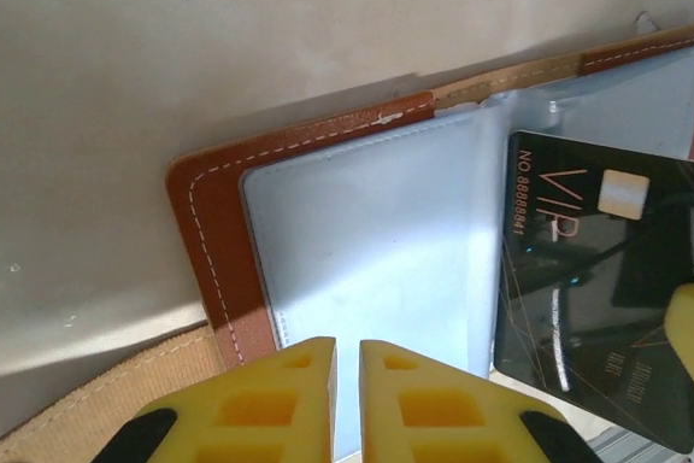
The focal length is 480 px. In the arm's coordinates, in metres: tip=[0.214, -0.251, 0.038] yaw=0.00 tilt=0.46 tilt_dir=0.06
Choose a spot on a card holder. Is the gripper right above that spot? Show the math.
Card holder: at (365, 222)
Where the gripper would land: (313, 308)
Gap right in the picture: about 0.012 m
Gap up in the picture: about 0.020 m
Picture right, in the arm's axes = (cos(yaw), sin(yaw)) = (cos(0.00), sin(0.00)) = (1.000, 0.000)
Picture up, in the arm's axes = (-sin(yaw), cos(yaw)) = (0.000, 1.000)
Move = gap right * picture right + gap up * picture up = 0.012 * (1.000, 0.000) + 0.020 * (0.000, 1.000) = (0.012, 0.020) m
New position = tip + move = (0.214, -0.251) + (0.012, 0.020) = (0.226, -0.231) m
Length of the move = sqrt(0.012^2 + 0.020^2) = 0.023 m
Lined up (within 0.02 m)? 0.023 >= 0.02, so no
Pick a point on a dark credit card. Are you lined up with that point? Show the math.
Dark credit card: at (594, 270)
Where the gripper would land: (313, 308)
Gap right in the picture: about 0.062 m
Gap up in the picture: about 0.007 m
Picture right, in the arm's axes = (cos(yaw), sin(yaw)) = (cos(0.00), sin(0.00)) = (1.000, 0.000)
Picture up, in the arm's axes = (-sin(yaw), cos(yaw)) = (0.000, 1.000)
Move = gap right * picture right + gap up * picture up = 0.062 * (1.000, 0.000) + 0.007 * (0.000, 1.000) = (0.062, 0.007) m
New position = tip + move = (0.214, -0.251) + (0.062, 0.007) = (0.276, -0.244) m
Length of the move = sqrt(0.062^2 + 0.007^2) = 0.062 m
Lined up (within 0.02 m)? 0.062 >= 0.02, so no
